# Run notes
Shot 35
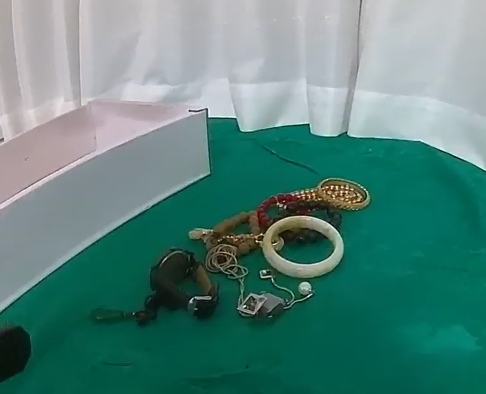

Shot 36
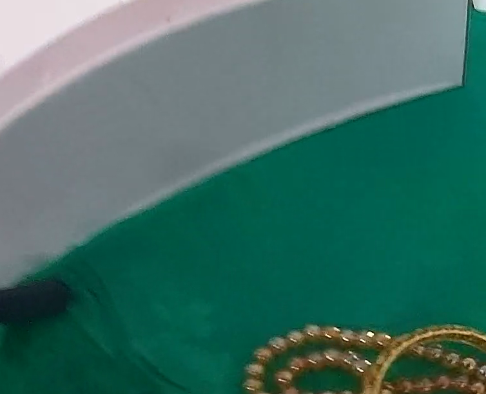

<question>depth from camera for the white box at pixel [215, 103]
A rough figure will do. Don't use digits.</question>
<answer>Two hundred twenty-one millimetres</answer>
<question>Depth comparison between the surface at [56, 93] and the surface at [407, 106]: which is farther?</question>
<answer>The surface at [407, 106]</answer>
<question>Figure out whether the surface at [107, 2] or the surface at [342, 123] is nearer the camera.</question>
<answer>The surface at [342, 123]</answer>
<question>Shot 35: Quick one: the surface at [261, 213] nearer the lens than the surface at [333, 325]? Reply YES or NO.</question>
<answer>NO</answer>
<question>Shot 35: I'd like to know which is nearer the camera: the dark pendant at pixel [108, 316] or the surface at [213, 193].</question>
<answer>The dark pendant at pixel [108, 316]</answer>
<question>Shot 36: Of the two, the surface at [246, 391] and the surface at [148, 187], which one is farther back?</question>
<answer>The surface at [148, 187]</answer>
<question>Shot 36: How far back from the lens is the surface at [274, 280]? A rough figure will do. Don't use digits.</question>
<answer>One hundred seventy-one millimetres</answer>
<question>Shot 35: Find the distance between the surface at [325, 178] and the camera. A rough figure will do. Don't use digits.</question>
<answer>Five hundred thirty-nine millimetres</answer>
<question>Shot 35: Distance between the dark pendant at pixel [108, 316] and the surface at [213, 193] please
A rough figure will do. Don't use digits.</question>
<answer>Two hundred thirty-two millimetres</answer>
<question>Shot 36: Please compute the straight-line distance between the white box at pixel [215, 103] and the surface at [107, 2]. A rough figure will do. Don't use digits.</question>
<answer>One thousand three millimetres</answer>
